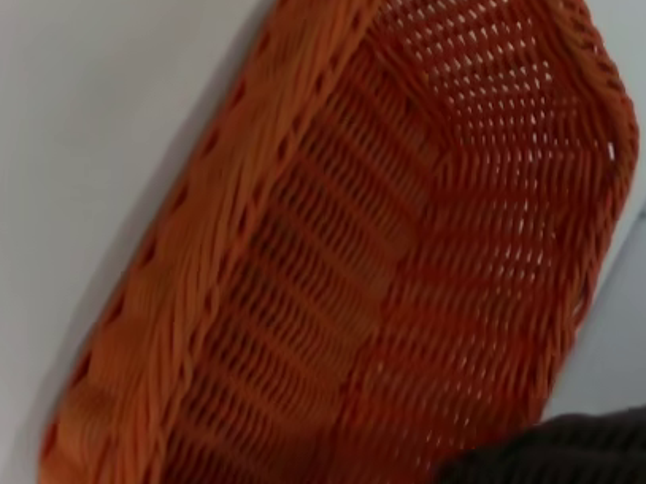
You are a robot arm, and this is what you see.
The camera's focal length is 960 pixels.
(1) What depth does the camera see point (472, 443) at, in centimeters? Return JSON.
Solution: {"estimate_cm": 40.1}
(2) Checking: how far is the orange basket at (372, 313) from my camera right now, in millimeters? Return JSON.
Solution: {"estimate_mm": 433}
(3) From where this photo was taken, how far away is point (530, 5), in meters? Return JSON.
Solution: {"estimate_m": 0.394}
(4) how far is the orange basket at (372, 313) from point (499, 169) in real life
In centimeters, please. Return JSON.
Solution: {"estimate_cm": 9.1}
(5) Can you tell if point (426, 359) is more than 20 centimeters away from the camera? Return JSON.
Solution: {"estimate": true}
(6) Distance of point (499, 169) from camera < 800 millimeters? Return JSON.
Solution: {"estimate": true}
